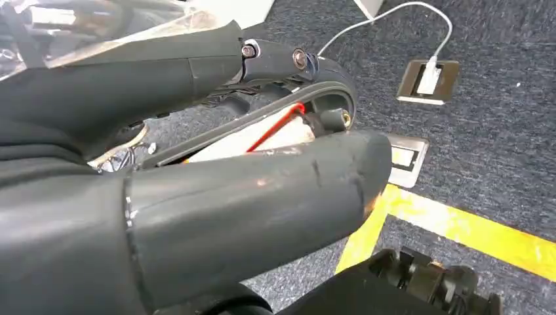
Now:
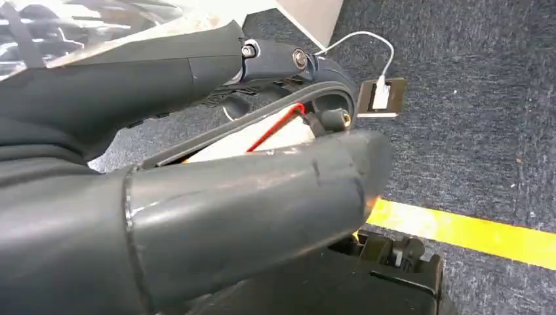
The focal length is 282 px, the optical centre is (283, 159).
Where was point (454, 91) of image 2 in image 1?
[517, 84]
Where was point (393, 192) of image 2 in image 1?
[426, 187]
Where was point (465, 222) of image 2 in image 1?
[503, 232]
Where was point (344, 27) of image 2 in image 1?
out of view
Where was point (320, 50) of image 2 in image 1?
[366, 19]
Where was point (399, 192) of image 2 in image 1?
[433, 188]
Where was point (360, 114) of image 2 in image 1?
[402, 97]
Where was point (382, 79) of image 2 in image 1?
[434, 60]
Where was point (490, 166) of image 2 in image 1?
[544, 175]
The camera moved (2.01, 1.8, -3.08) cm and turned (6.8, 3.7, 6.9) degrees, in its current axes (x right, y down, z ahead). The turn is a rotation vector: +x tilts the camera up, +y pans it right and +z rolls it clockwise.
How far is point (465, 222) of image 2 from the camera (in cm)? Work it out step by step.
In image 1: (503, 232)
Lens distortion: small
With the camera's turn undone = (503, 232) rotated by (-6.8, -3.7, -6.9) degrees = (490, 238)
Parallax in x = 490 − 465 = 25 px
Pixels from centre = 490 − 283 = 207 px
Depth = (focal length × move right − pixels from centre × move ahead) ÷ parallax = (282 × 2.01 − 207 × (-3.08)) ÷ 25 = (566.82 − (-637.56)) ÷ 25 = 1204.38 ÷ 25 = 48.2 cm
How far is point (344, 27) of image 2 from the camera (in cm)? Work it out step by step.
In image 1: out of view, so can't triangulate
Depth ≈ 77.0 cm
